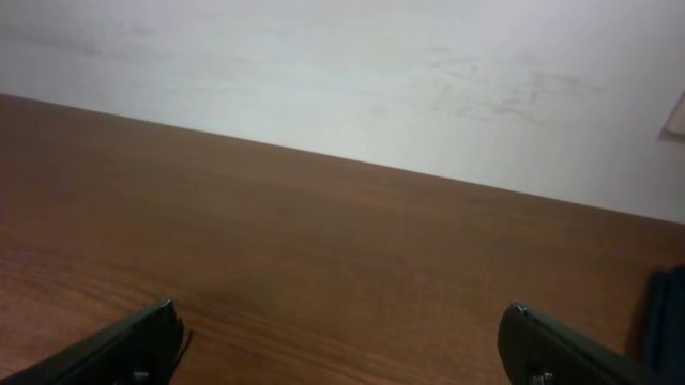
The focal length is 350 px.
How far is the navy garment at pixel <665, 330> from where the fingertips are? Roughly is fine. Answer: 401 mm
